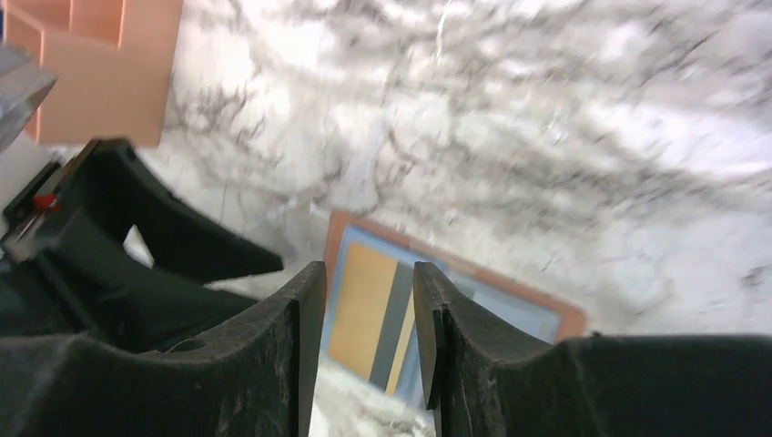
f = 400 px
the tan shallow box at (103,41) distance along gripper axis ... 0.21 m
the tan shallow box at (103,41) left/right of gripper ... left
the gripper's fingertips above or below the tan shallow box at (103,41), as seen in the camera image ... below
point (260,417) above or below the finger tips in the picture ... below
